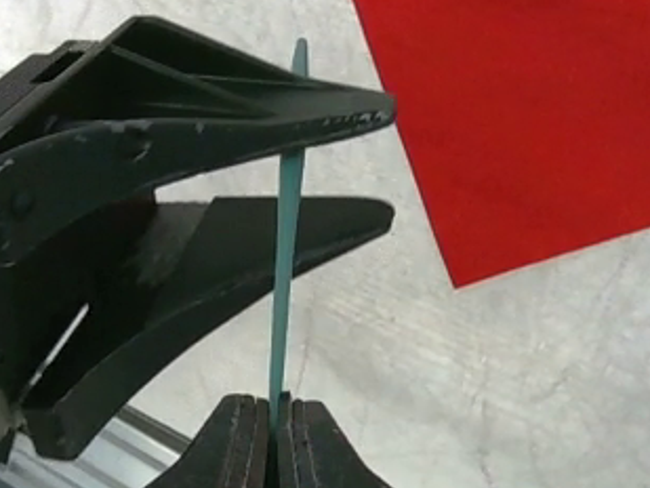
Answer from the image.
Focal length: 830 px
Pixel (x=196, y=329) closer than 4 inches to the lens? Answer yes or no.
no
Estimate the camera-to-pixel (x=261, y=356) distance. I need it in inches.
18.9 inches
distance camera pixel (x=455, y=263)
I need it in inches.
17.0 inches
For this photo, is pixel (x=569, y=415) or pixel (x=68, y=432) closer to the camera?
pixel (x=68, y=432)
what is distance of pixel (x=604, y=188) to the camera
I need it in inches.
15.9 inches
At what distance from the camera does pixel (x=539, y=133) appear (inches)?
16.2 inches
